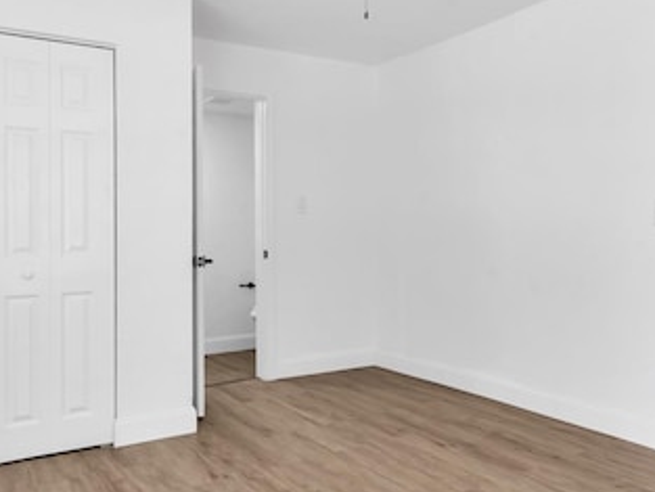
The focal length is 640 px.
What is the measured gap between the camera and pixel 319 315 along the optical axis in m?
5.21

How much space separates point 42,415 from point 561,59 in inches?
139

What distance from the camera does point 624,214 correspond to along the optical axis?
3517 mm

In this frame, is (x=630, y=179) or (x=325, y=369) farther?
(x=325, y=369)

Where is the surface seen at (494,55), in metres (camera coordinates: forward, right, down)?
(4.33, 1.14, -1.29)

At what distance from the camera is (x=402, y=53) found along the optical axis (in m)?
5.08

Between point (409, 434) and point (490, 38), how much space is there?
2.66 m

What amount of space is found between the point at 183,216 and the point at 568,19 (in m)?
2.54

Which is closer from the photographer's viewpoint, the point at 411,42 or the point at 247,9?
the point at 247,9

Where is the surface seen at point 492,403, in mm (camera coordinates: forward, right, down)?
(4250, 1108, 1047)

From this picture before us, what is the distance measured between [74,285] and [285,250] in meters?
1.93

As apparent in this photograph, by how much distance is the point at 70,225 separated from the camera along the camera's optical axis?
3403 millimetres

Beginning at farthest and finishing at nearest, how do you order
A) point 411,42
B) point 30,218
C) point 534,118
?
point 411,42 > point 534,118 > point 30,218

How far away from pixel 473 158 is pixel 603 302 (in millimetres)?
1412

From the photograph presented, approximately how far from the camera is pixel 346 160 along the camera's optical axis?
534cm

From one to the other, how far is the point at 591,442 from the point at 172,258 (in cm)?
252

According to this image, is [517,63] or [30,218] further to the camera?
[517,63]

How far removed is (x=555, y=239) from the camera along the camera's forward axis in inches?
155

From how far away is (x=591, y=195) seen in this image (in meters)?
3.71

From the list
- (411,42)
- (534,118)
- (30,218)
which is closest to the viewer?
(30,218)

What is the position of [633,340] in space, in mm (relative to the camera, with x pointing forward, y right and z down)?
(3455, 1671, 514)

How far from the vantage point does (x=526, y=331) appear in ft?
13.6

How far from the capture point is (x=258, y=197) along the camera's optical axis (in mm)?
5051
